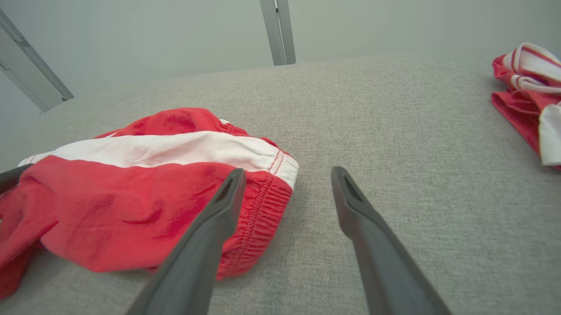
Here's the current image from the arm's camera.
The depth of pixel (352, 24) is 58.3 cm.
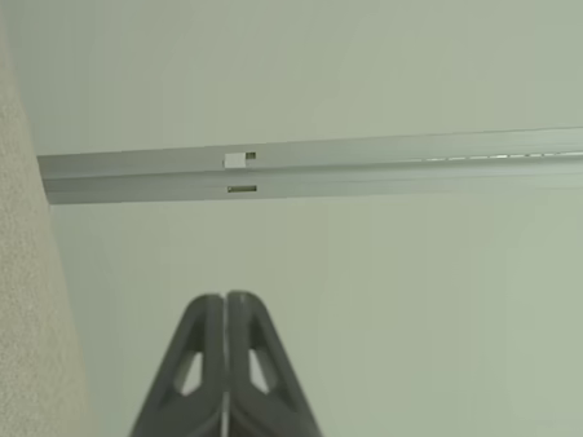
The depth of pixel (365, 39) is 67.6 cm.
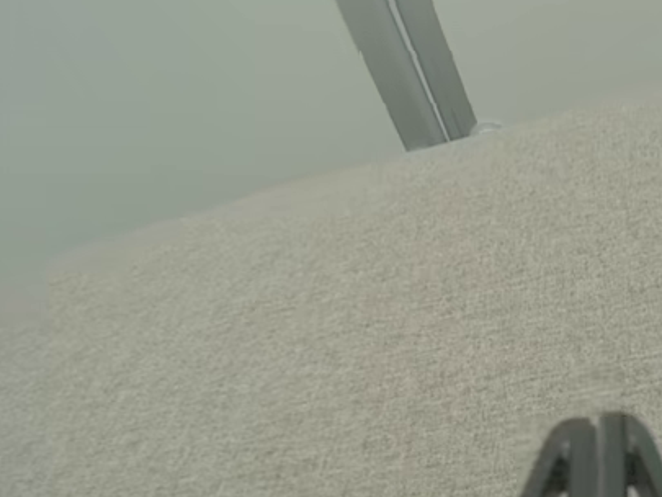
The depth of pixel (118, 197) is 87.8 cm.
